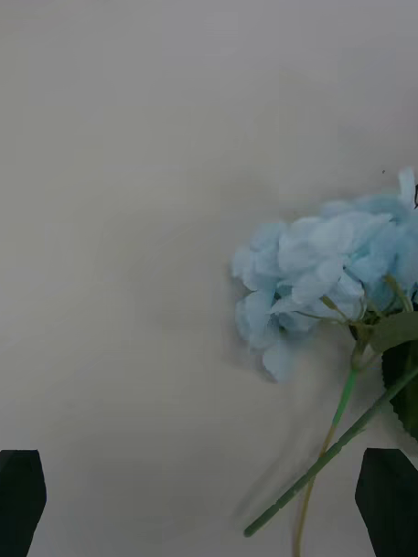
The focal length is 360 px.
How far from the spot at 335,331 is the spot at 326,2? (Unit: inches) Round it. They're about 9 inches apart.
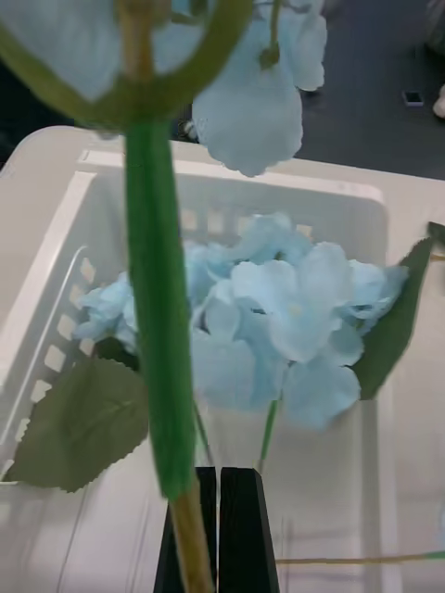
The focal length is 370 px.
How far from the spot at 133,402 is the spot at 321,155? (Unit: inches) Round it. They're about 56 inches apart.
